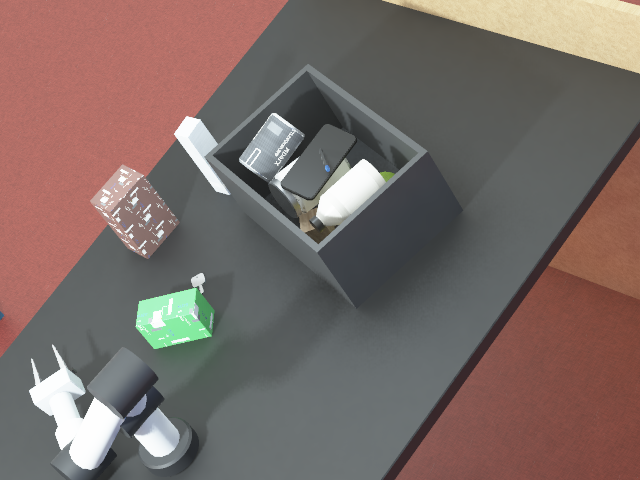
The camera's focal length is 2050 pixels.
Question: To pick up the bottle @ (347, 195), how wide is it across, in feet?
Answer: 0.2 feet

Question: Set the gripper width for the box @ (135, 211): how wide is it, in feet?
Answer: 0.4 feet

Question: How much is the distance from the box @ (135, 211) to the phone @ (312, 165), in feet?
Answer: 1.2 feet

Question: What is the real-world size of the box @ (135, 211) at its longest, in feet?
Answer: 0.5 feet

